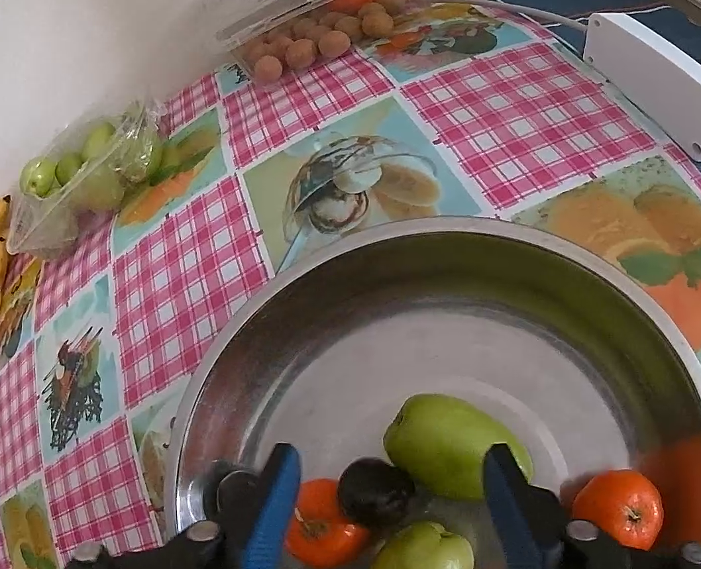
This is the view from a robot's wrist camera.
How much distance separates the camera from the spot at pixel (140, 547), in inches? Around 7 in
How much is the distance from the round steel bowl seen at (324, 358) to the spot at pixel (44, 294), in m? Around 0.31 m
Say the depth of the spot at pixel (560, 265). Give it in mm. Around 144 mm
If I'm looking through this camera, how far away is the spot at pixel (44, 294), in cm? Around 31 cm
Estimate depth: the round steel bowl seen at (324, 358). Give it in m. Around 0.18 m
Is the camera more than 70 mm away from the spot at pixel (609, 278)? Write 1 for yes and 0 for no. 1
